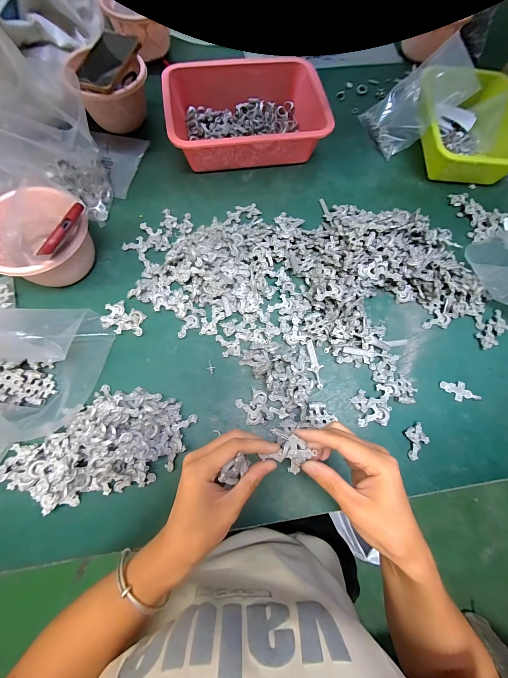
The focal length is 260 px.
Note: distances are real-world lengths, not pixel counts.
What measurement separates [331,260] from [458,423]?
12.40 inches

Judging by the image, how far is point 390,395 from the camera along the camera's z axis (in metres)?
0.392

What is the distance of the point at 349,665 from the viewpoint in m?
0.172

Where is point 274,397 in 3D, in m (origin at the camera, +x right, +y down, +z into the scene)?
(0.029, 0.084, 0.377)

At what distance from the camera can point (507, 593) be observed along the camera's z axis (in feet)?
3.076

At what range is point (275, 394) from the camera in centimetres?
38.2

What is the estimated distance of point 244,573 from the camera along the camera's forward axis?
270 millimetres

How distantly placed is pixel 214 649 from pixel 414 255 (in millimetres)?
519

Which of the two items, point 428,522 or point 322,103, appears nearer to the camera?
point 322,103

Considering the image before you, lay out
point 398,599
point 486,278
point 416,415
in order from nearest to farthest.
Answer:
point 398,599
point 416,415
point 486,278

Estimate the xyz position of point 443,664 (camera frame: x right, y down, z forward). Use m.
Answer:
(0.176, 0.303, 0.243)

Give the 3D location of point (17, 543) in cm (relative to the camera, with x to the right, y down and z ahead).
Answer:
(-28.9, 25.0, 32.0)

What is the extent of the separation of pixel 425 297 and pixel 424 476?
0.910 ft

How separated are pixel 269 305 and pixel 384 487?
30.0 centimetres

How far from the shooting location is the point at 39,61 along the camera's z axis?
1.565 ft

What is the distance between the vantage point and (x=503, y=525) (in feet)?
3.153

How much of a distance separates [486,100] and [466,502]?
4.226ft

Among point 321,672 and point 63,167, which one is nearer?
point 321,672

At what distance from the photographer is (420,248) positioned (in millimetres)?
468

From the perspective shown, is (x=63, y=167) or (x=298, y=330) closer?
(x=298, y=330)

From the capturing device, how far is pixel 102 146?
0.538 metres

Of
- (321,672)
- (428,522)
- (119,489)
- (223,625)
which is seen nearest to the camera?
(321,672)

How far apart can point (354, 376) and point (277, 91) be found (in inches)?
24.97
